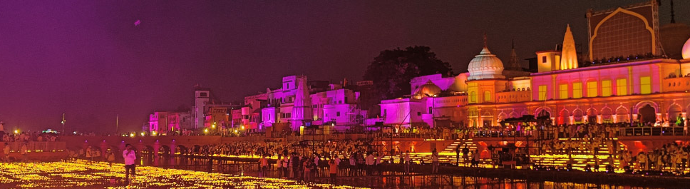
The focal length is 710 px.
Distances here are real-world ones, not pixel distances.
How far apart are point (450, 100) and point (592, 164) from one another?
3017 cm

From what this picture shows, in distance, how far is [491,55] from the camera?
6064 centimetres

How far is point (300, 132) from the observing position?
243ft

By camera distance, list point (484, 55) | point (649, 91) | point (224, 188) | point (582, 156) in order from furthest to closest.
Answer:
point (484, 55), point (649, 91), point (582, 156), point (224, 188)

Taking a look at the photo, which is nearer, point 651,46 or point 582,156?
point 582,156

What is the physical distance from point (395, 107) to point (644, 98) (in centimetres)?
2620

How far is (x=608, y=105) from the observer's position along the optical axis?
50.8m

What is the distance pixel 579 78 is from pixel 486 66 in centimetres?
876

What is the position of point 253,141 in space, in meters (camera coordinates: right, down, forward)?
(-9.88, 5.07, 76.04)

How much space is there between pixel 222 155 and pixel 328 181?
38854 millimetres

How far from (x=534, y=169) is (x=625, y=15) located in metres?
24.5

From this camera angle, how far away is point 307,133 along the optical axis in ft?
236

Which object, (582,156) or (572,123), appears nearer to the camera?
(582,156)

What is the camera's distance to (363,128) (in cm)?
7604

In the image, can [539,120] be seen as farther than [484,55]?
No

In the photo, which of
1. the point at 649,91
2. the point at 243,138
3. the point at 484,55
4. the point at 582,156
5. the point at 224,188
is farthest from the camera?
the point at 243,138

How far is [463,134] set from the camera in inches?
1927

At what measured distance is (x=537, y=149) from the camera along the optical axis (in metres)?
41.4

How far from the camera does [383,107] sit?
7231cm

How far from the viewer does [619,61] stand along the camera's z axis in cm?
5113

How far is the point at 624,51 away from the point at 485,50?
1275cm

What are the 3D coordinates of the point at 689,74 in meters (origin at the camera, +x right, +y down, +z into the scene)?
(22.30, -1.28, 47.55)

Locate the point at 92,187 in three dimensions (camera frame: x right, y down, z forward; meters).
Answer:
(-9.21, 3.40, 25.35)
